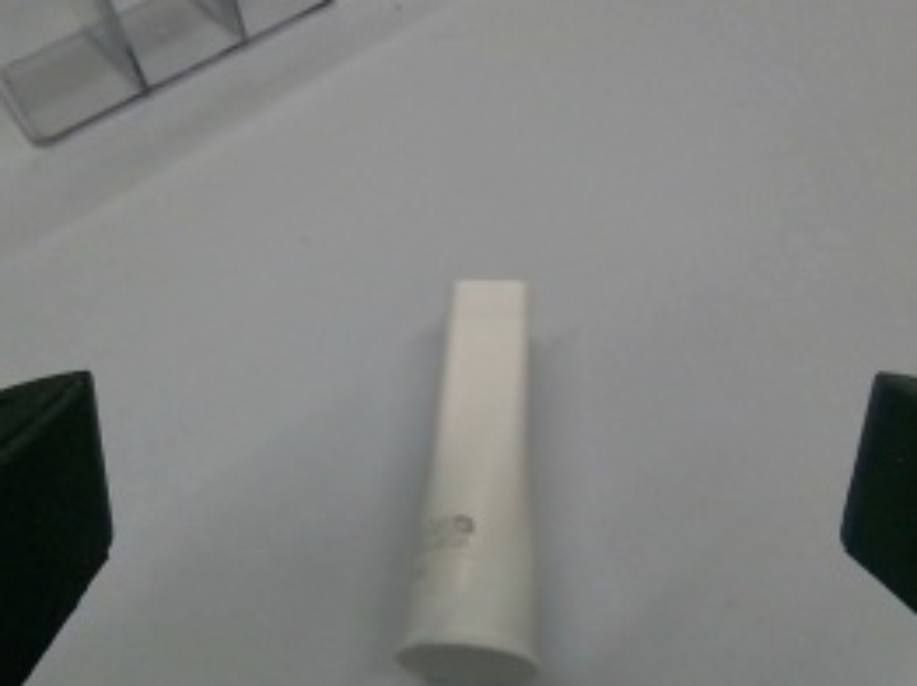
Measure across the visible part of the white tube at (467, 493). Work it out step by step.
Physical span ≈ 9.1 cm
Edge pixels: (467, 281), (467, 680)
Span in pixels = 680 − 281 = 399 px
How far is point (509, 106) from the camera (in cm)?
25.3
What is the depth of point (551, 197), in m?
0.227
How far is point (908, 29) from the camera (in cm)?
25.4
